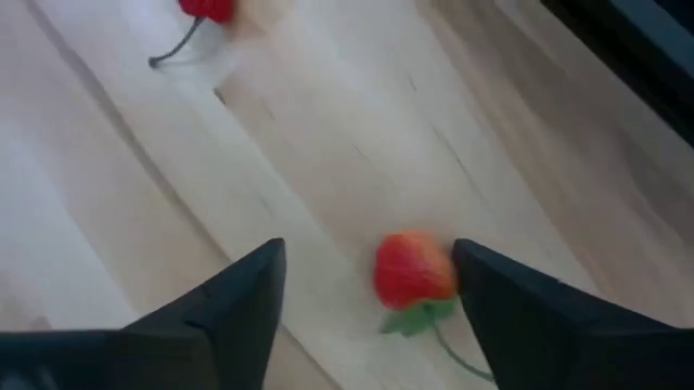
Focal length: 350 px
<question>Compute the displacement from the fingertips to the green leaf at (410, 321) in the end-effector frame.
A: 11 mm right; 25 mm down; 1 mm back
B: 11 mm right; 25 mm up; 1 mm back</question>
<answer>A: 11 mm right; 25 mm down; 1 mm back</answer>
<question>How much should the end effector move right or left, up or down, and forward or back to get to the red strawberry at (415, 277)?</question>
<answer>10 mm right; 3 mm down; 10 mm back</answer>
